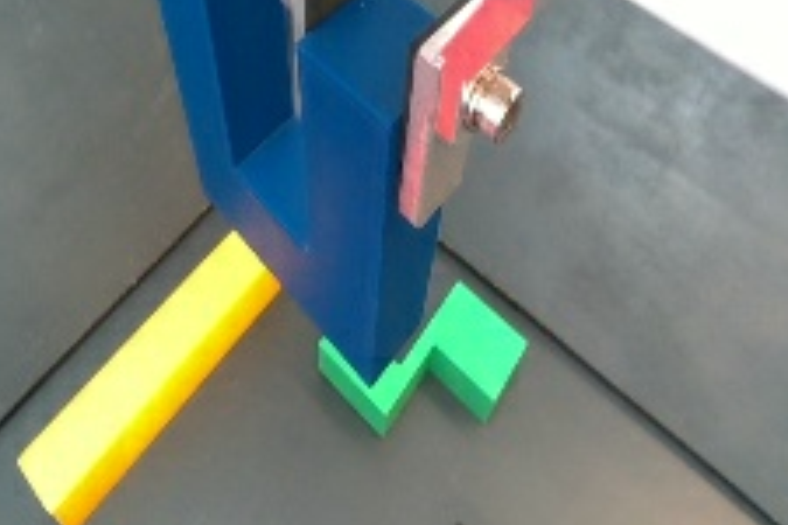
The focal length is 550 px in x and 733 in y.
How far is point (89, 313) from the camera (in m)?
0.410
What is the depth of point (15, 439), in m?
0.379
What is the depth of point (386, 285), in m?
0.171
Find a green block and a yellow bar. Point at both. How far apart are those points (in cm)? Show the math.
Green block: at (467, 344), depth ≈ 38.5 cm
Yellow bar: at (96, 439), depth ≈ 34.2 cm
Difference in the image plane ≈ 24.5 cm
Depth difference = 38.5 - 34.2 = 4.3 cm
Distance = √(difference in the image plane² + depth difference²) = √(24.5² + 4.3²) = 24.9 cm
